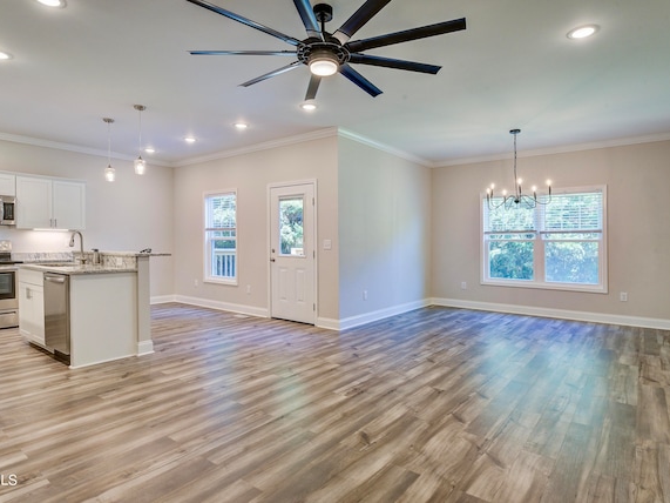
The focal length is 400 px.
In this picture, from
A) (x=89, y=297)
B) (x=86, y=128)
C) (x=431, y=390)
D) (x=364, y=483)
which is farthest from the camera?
(x=86, y=128)

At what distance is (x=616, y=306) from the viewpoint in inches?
241

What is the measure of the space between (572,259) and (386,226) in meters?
3.03

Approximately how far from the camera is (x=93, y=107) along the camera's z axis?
4.70 m

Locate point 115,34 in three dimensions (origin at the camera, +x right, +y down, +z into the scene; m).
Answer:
(-1.67, -1.65, 3.03)

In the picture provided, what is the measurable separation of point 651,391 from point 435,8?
347 cm

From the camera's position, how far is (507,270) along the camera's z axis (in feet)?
23.5

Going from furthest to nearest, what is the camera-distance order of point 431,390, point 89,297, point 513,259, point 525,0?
point 513,259, point 89,297, point 431,390, point 525,0

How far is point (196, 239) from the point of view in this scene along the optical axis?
7.71 meters

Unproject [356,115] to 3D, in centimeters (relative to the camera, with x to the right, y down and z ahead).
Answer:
(26, -169, 500)

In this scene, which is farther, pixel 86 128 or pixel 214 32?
pixel 86 128

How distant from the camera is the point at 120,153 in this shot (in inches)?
282

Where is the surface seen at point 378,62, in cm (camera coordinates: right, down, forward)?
(30, -129, 275)

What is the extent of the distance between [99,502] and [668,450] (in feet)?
10.3

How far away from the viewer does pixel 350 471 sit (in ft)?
7.08

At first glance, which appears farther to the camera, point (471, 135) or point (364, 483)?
point (471, 135)

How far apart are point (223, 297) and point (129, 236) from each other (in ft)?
7.05

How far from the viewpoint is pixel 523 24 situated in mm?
2888

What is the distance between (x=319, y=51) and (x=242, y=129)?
3364mm

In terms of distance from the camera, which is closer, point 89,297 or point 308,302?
point 89,297

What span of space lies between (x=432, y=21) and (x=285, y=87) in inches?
65.4

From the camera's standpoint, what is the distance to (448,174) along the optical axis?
7770mm

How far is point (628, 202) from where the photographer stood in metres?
6.01
